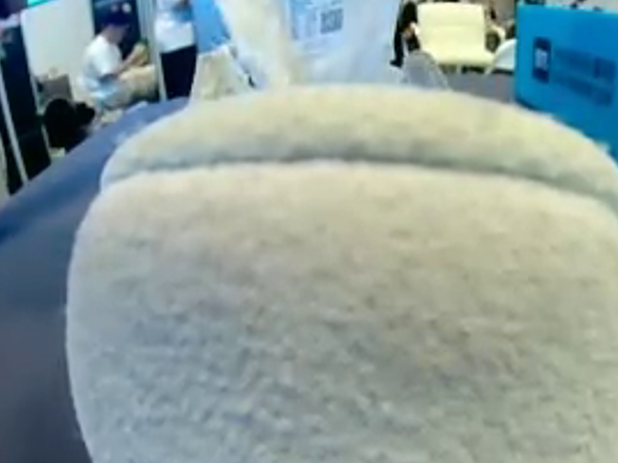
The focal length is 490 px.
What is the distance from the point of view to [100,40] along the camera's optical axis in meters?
3.603

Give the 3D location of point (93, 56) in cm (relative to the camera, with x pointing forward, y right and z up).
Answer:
(360.2, -179.6, 153.4)

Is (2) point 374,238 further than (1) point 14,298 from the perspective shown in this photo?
No

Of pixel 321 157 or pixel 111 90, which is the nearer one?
pixel 321 157

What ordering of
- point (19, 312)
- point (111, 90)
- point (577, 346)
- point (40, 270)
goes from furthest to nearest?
point (111, 90), point (40, 270), point (19, 312), point (577, 346)

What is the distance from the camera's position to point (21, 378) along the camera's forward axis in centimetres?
20.1

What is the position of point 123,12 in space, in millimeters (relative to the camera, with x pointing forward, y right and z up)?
(3845, -1681, 2034)

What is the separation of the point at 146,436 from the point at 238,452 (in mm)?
11

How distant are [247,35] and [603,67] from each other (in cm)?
37.5

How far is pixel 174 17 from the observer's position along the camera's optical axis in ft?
10.084

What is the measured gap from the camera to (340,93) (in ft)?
0.160

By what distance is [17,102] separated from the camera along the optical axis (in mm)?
2598

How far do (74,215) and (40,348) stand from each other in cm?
20.1

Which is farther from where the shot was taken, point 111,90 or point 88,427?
point 111,90

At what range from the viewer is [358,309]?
0.043 m

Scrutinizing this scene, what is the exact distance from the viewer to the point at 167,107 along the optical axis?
0.830 meters

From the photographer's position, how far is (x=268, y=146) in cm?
4.8

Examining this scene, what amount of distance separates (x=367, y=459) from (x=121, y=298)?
30 mm

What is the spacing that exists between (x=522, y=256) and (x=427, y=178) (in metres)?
0.011

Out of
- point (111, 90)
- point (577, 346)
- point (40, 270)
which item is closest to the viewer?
point (577, 346)

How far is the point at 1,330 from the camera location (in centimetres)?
24.6

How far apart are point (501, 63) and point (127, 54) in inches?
132.21

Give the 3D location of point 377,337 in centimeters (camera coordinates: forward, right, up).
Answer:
(4.3, 0.6, -0.9)
